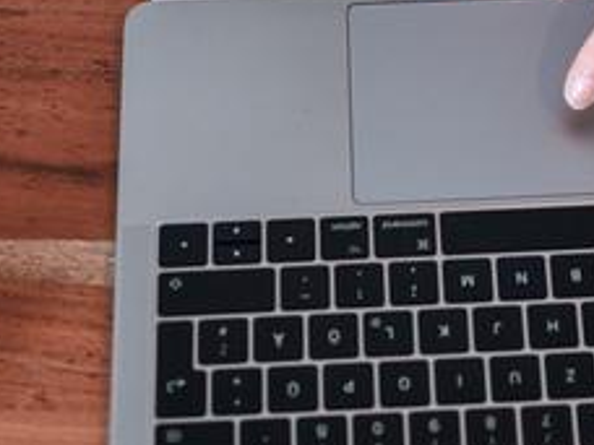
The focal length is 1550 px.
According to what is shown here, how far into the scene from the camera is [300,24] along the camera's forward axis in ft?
2.27

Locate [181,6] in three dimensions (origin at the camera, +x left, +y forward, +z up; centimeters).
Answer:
(5, 70, 10)

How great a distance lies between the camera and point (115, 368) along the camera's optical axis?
0.63 metres

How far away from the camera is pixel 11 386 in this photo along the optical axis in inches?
25.7

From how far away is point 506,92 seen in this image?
672mm

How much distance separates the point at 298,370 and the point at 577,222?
131mm

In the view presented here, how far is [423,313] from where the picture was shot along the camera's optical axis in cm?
63

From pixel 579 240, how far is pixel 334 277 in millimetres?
103

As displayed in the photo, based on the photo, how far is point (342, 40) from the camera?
27.1 inches

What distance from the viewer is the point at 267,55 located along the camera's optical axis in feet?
2.25

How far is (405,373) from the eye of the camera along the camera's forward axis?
617 mm

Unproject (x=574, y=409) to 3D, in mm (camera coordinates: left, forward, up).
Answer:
(-110, 607, -74)

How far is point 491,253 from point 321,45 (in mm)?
126

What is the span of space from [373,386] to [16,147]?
0.65 ft

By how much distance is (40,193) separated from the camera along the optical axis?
2.24 ft

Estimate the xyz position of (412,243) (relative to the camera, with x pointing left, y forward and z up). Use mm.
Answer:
(-49, 641, -9)

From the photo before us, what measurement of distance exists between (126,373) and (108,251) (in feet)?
0.21

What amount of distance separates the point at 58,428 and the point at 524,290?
0.65ft
